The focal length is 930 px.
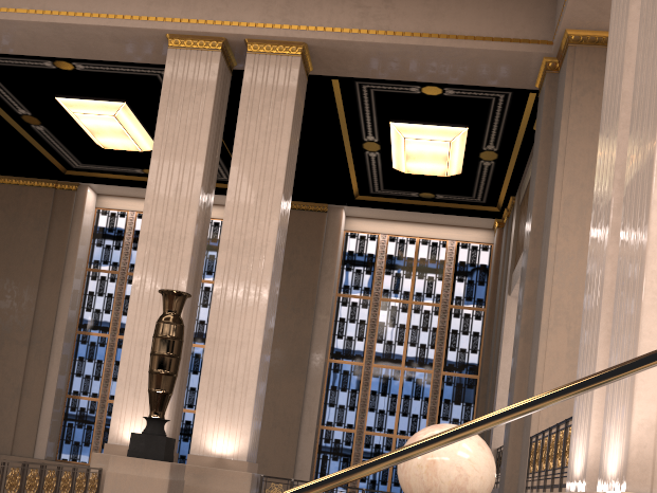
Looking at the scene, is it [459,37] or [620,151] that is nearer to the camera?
[620,151]

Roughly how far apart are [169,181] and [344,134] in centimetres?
421

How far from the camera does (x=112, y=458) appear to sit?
9370 millimetres

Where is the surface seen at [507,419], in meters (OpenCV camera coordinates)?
(0.73, 0.70, 3.76)

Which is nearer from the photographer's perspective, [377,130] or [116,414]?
[116,414]

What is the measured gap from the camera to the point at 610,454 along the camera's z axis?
471 centimetres

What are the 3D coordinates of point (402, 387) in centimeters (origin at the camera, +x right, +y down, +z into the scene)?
(146, 277, 1819)

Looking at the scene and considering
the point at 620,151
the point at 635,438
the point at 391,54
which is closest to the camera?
the point at 635,438

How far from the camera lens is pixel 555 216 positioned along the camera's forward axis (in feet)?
34.6

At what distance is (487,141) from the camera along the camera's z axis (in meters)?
14.9

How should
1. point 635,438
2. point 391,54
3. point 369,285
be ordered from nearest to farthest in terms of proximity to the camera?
point 635,438
point 391,54
point 369,285

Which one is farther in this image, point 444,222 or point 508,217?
point 444,222

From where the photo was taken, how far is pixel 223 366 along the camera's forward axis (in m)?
11.1

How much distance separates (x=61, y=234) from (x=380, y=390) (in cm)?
720

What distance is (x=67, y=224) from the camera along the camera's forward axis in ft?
62.5

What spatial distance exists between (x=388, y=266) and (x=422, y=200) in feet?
5.13

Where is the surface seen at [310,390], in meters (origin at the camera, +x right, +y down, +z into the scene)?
(-0.34, 2.77, 17.75)

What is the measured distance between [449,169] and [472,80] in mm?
3345

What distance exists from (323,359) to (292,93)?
7181 mm

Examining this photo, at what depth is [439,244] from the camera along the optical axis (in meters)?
18.9

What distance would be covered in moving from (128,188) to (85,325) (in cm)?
295

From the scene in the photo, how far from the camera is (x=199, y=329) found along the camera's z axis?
61.9 ft

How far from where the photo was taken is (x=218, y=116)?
486 inches
